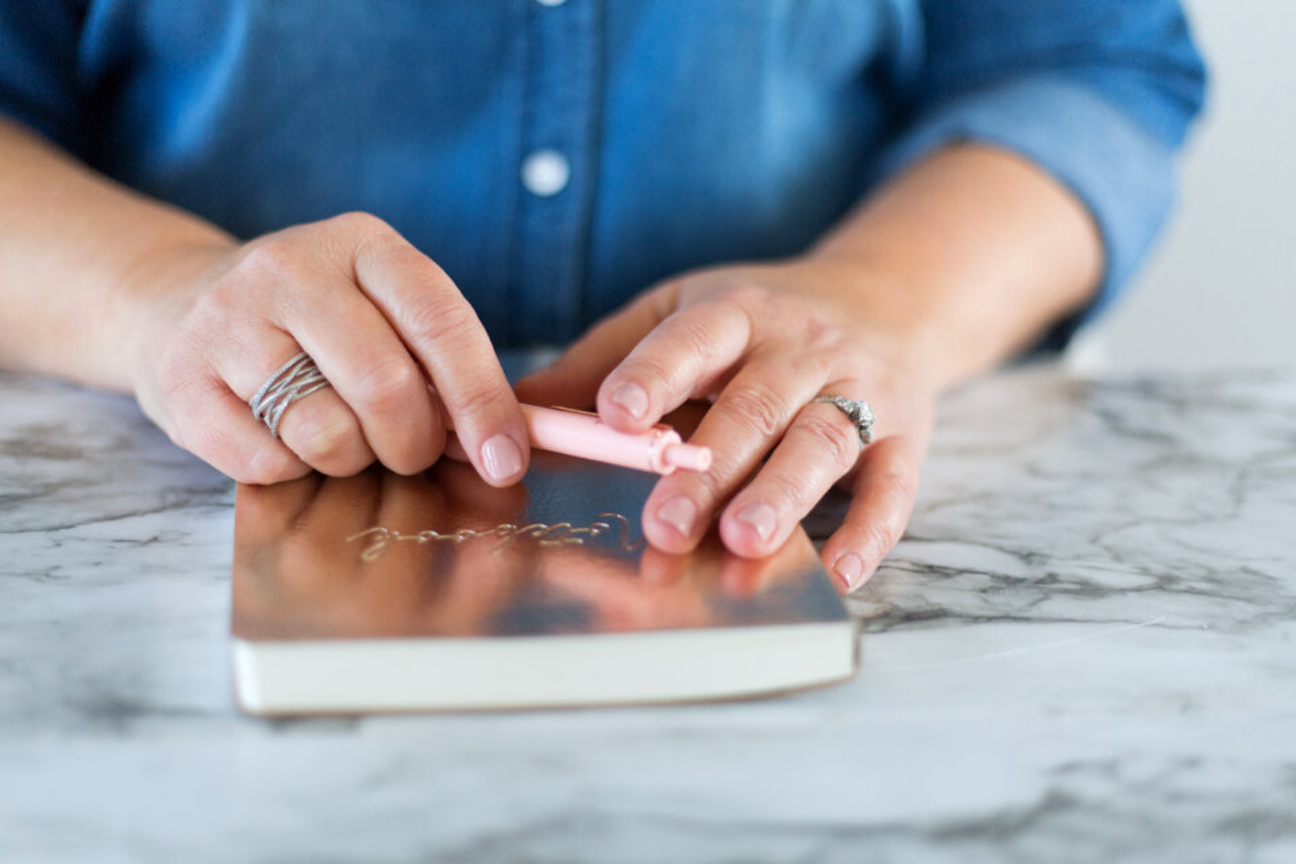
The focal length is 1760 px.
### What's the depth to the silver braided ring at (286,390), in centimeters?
about 44.3 centimeters

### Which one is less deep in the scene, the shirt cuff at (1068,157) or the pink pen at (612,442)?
the pink pen

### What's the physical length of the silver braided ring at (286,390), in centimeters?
about 2.0 centimeters

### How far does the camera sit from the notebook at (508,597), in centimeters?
about 38.4 centimeters

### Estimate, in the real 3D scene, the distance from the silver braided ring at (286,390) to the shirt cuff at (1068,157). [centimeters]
about 31.8 centimeters

